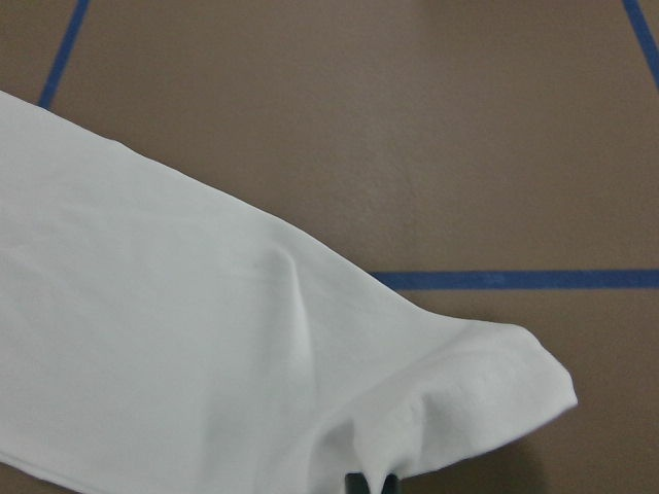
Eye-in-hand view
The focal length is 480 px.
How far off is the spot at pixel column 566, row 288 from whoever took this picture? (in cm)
25.6 centimeters.

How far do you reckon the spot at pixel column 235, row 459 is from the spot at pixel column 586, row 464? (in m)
0.166 meters.

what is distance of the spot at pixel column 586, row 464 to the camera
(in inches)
8.6 inches.

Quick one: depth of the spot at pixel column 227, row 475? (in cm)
23.2 centimeters.

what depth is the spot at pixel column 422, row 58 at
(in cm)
34.2 centimeters.

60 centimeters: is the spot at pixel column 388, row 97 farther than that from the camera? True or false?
False.

